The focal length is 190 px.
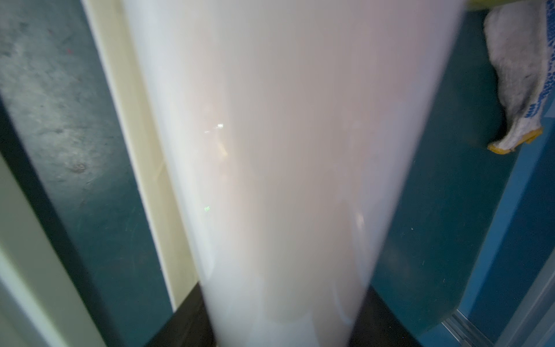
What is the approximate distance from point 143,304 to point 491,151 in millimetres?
385

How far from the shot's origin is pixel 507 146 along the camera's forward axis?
20.4cm

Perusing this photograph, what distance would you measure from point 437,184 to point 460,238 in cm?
13.8

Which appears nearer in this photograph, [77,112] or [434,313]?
[77,112]

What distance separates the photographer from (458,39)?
158 mm

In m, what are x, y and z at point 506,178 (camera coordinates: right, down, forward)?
(0.315, 0.017, 0.266)

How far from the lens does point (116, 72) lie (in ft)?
0.318

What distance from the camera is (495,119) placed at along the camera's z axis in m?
0.210

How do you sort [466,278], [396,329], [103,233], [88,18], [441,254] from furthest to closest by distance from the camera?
1. [466,278]
2. [441,254]
3. [103,233]
4. [88,18]
5. [396,329]

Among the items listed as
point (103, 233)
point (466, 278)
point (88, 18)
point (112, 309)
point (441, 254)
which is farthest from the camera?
point (466, 278)

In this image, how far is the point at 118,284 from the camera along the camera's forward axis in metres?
0.137

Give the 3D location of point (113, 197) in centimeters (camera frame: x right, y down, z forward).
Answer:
(-9.8, 1.8, 11.6)

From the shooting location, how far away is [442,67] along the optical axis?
0.164m

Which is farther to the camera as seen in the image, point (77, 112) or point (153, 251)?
point (153, 251)

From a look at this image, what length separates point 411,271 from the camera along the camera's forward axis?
274 mm

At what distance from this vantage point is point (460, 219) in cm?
26.5

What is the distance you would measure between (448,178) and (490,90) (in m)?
0.090

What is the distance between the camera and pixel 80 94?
9.5cm

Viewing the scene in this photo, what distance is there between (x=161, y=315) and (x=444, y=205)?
319 millimetres

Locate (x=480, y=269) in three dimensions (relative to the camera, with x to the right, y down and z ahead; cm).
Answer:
(34.9, 16.8, 33.4)

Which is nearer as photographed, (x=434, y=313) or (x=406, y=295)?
(x=406, y=295)

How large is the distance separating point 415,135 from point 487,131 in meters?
0.105

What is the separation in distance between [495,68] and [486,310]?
39.7 centimetres
